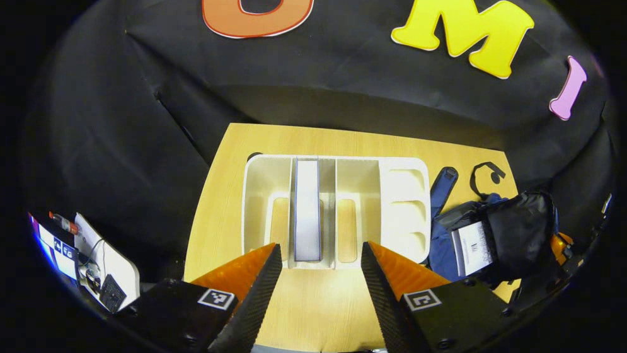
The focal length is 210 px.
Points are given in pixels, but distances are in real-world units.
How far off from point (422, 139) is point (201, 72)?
0.730 m

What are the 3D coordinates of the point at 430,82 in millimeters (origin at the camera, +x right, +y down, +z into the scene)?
(276, -252, 367)

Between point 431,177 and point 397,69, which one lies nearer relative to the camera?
point 397,69

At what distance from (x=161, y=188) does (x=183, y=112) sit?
35.9 cm

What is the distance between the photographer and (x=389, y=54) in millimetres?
323

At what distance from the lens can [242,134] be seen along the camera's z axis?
60.7cm

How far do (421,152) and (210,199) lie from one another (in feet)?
2.157

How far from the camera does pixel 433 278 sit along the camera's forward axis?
0.270 ft

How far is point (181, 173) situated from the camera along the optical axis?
2.432ft

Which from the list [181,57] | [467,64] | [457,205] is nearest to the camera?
[467,64]

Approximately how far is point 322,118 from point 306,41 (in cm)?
28.1

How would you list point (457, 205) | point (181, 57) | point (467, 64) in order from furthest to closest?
point (457, 205) > point (181, 57) > point (467, 64)

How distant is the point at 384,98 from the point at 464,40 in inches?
10.86

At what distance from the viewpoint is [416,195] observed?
1.091ft

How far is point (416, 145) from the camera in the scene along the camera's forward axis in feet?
1.934

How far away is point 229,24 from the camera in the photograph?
27.5 centimetres

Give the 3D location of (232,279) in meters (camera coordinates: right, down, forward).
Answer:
(-0.047, 0.067, 0.093)

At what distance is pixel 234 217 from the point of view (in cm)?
47.5

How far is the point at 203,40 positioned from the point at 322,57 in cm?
29.9

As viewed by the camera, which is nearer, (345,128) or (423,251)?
(423,251)

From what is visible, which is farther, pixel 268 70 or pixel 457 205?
pixel 457 205

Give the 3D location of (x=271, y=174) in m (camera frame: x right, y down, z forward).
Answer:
(-0.088, -0.004, 0.415)

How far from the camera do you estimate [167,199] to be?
0.695 meters
